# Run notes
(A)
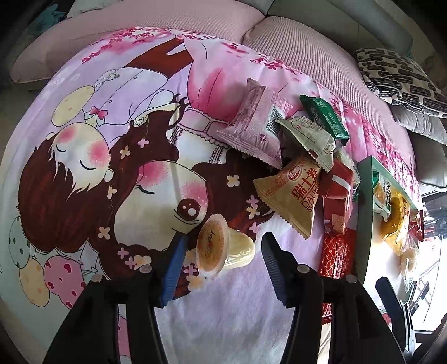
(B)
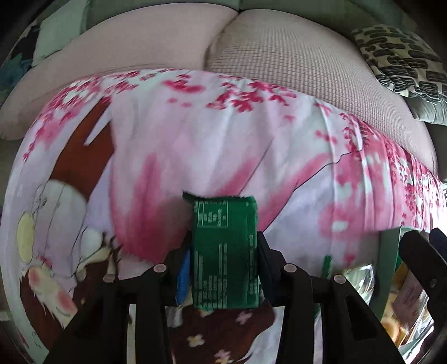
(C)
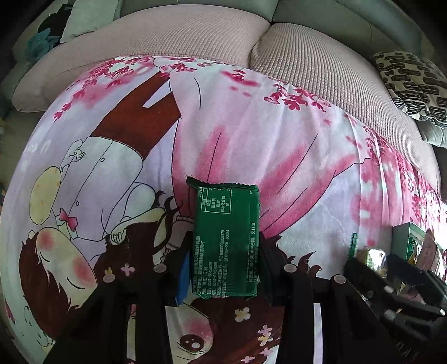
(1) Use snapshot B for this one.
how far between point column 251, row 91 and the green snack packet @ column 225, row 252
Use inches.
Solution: ~6.4 inches
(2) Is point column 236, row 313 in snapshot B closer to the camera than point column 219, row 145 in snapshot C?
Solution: Yes
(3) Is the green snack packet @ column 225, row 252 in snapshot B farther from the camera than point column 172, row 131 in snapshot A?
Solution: No
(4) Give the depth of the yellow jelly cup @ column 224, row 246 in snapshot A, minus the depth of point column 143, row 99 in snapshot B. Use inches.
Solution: -1.6 inches
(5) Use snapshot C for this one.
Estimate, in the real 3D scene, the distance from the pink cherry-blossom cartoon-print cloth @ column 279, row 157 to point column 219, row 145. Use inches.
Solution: ~2.1 inches
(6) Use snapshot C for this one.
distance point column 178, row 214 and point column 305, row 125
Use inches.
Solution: ~6.1 inches
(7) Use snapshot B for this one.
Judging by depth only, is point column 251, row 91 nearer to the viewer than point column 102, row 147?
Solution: No
